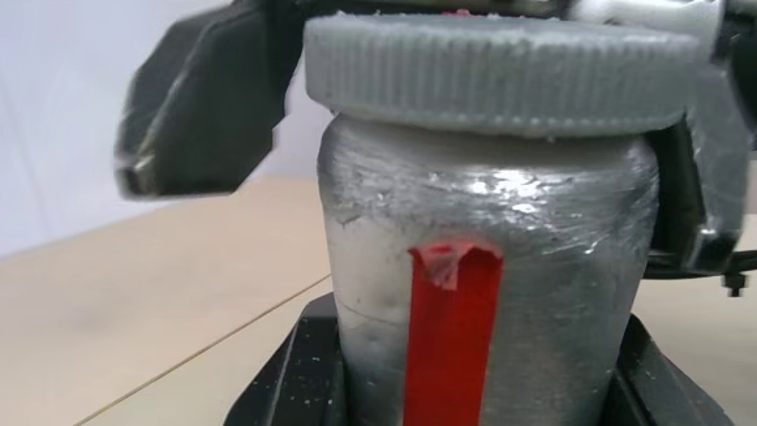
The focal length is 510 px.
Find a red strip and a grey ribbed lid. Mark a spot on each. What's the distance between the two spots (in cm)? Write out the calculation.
Red strip: at (448, 388), depth ~ 6.1 cm
Grey ribbed lid: at (493, 71), depth ~ 5.1 cm
Gap in the image plane ~ 3.4 cm
Depth gap = 6.1 - 5.1 = 1.0 cm
Total distance = sqrt(gap in the image plane**2 + depth gap**2) = sqrt(3.4**2 + 1.0**2) = 3.5 cm
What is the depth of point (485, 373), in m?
0.061
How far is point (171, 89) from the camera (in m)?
0.067
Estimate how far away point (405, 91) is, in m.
0.054
